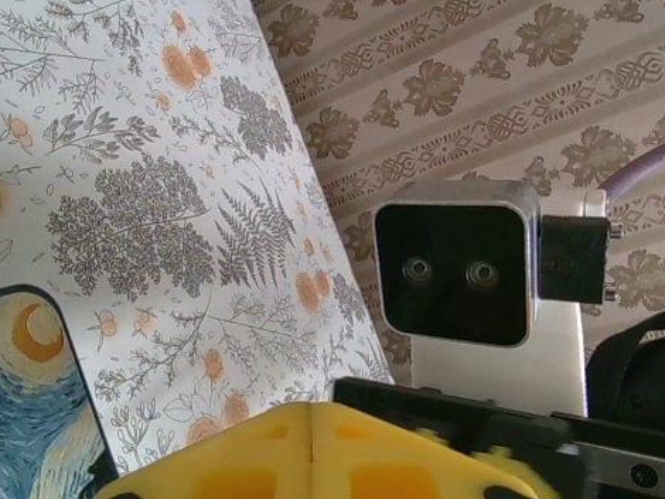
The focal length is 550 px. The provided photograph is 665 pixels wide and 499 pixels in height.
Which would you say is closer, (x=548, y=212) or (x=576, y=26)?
(x=548, y=212)

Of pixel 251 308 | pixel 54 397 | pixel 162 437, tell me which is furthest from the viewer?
pixel 251 308

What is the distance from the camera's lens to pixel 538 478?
129 mm

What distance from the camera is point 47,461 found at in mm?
172

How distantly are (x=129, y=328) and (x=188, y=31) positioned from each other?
30.2 cm

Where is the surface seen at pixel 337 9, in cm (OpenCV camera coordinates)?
(0.6, -29.7, 66.7)

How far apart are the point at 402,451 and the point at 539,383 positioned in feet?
0.34

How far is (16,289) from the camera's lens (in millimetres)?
180

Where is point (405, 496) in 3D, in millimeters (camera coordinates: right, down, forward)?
(10, 33, 74)

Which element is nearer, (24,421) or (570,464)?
(570,464)

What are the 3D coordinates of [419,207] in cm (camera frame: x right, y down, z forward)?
(2.3, -1.2, 15.0)

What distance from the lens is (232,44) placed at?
56.4 centimetres

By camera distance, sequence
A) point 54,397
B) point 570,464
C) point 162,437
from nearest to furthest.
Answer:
point 570,464 < point 54,397 < point 162,437

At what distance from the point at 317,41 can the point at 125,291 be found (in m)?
0.47

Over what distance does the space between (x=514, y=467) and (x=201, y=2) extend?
20.74 inches

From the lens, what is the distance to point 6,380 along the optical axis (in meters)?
0.17

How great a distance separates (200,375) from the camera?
0.36 m

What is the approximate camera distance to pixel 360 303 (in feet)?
2.13

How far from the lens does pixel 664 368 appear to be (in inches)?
8.29

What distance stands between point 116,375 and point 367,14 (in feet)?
1.73

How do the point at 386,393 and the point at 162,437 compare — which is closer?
the point at 386,393

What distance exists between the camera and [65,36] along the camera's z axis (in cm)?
34.4

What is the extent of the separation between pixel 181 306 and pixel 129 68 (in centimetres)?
18.1
